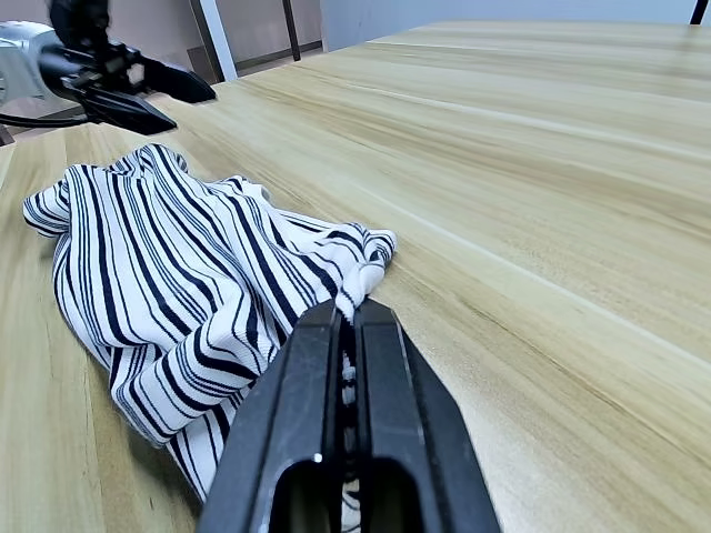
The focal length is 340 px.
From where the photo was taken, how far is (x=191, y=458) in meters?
0.123

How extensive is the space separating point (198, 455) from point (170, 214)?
0.172 metres

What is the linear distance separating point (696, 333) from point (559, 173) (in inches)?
6.41

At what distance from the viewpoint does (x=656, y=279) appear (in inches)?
6.77

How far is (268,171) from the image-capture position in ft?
1.150

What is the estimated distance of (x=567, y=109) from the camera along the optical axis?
0.359 metres

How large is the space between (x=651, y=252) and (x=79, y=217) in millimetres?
369

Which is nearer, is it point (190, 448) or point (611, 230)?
point (190, 448)

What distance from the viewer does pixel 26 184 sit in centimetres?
41.9

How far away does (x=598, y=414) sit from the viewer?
0.413ft

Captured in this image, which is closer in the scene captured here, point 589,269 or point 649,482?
point 649,482

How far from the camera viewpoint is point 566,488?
0.109 m

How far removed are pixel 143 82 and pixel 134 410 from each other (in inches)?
12.05

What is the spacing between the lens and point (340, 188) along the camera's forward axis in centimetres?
30.1

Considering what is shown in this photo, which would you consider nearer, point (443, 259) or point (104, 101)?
point (443, 259)

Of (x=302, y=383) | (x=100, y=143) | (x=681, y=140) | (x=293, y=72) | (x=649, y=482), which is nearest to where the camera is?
(x=302, y=383)

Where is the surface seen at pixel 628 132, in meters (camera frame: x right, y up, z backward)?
(0.245, 0.138, -0.299)

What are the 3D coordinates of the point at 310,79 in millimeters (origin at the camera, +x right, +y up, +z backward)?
(-80, 388, -632)

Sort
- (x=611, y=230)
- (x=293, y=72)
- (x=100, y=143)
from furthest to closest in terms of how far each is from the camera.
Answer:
1. (x=293, y=72)
2. (x=100, y=143)
3. (x=611, y=230)

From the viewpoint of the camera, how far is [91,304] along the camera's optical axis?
18.5 cm

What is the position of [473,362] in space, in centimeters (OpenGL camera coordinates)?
(5.4, -3.4, -15.1)

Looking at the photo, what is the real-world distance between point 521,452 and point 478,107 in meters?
0.401

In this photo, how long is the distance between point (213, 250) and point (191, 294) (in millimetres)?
34
